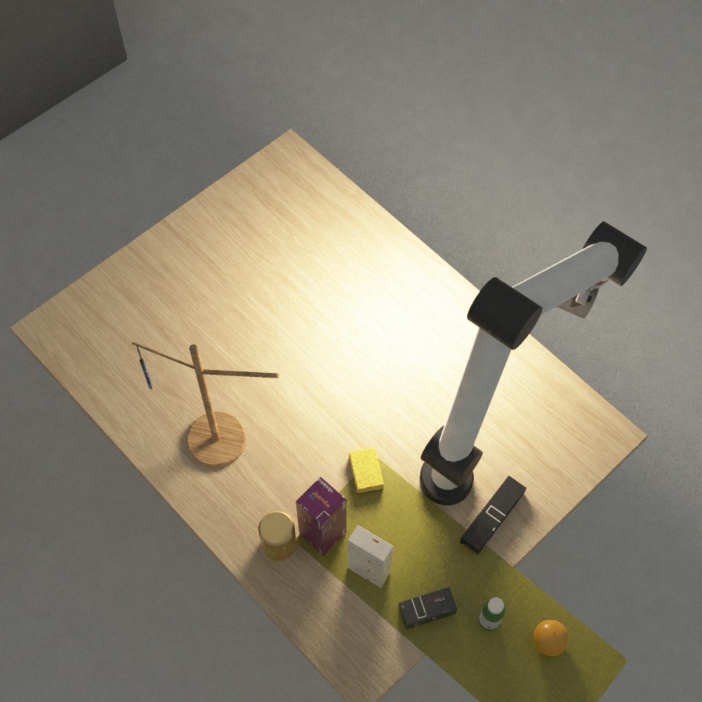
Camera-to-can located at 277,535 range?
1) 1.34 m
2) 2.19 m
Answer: 2
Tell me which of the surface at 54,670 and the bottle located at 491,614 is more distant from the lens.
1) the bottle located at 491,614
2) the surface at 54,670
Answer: 2
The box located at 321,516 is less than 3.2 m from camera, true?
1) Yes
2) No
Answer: 1
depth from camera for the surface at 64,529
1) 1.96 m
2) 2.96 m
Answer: 2
